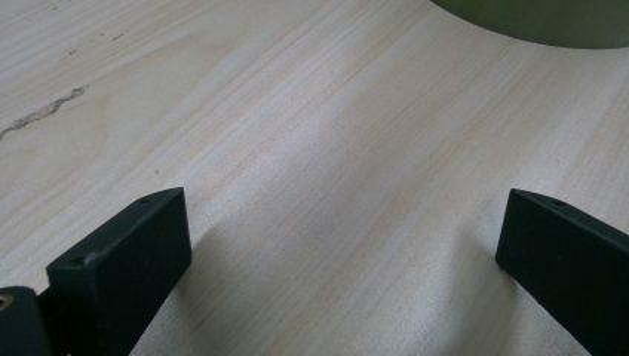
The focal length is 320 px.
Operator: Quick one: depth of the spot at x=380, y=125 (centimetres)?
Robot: 12.1
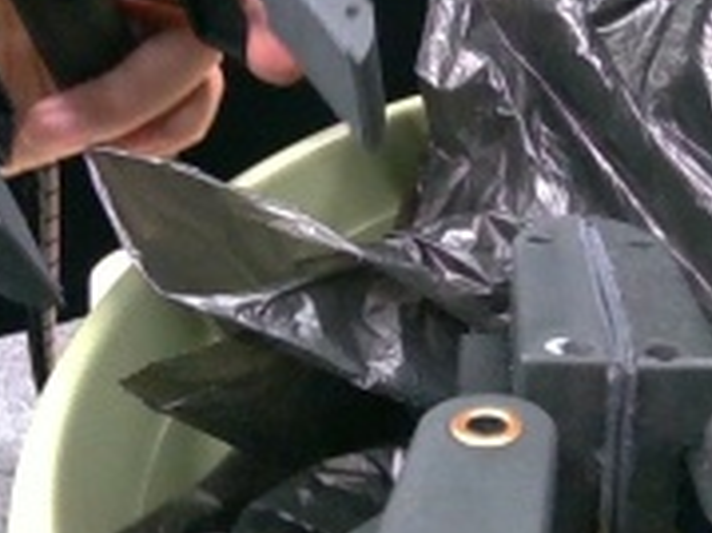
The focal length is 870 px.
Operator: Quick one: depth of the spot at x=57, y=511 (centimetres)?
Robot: 16.3
